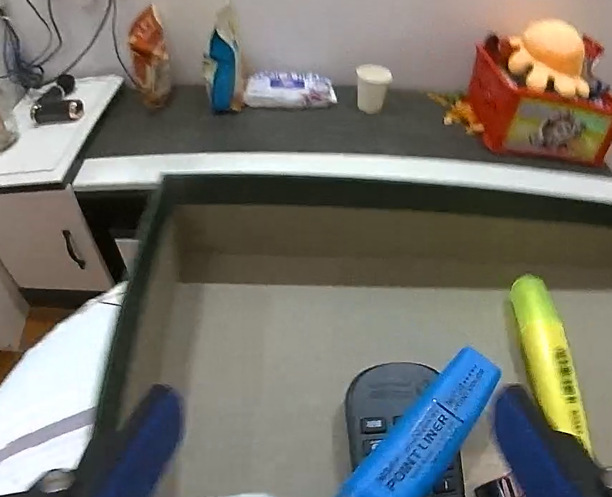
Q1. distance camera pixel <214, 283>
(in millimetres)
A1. The camera is 223 mm from pixel <214, 283>.

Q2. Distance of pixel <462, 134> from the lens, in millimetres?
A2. 887 mm from the camera.

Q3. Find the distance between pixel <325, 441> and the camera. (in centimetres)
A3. It's 17.2 cm away.

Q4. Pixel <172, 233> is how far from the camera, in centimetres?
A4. About 20.7 cm from the camera.

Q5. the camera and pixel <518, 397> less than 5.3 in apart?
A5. yes

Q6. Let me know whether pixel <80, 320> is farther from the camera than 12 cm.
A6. yes

